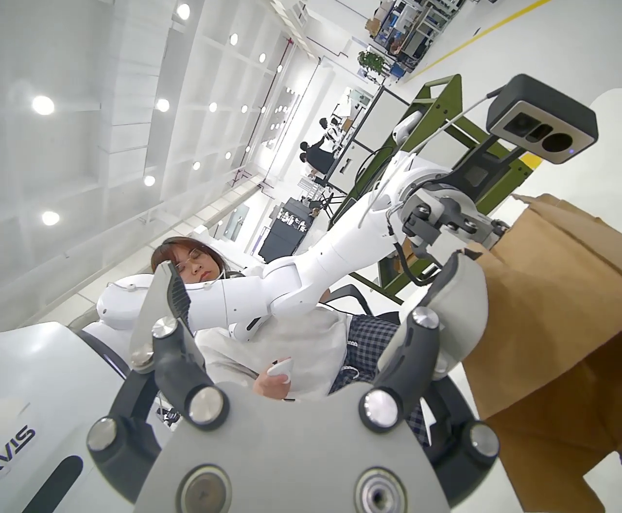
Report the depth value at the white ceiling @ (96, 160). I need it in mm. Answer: 3393mm
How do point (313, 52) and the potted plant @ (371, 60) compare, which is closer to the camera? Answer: The potted plant @ (371, 60)
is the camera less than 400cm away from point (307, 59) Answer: No
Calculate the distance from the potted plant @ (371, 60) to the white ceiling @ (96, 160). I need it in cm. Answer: 480.0cm
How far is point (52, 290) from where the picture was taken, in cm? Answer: 365.0cm
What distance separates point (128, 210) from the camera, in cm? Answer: 424.7cm
